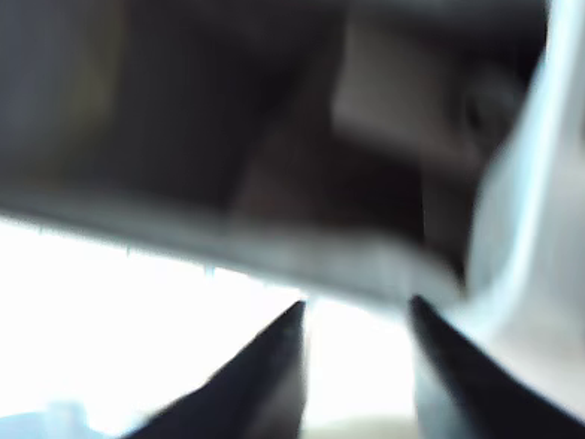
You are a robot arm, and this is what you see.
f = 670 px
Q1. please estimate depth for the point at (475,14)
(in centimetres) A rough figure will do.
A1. 41 cm

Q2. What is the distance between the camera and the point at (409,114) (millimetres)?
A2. 442 mm

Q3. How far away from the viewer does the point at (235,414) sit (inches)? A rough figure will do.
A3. 4 in

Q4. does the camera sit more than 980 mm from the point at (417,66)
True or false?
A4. false

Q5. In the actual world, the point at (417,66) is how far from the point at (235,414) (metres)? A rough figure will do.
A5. 0.40 m

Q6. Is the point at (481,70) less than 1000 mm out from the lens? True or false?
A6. true

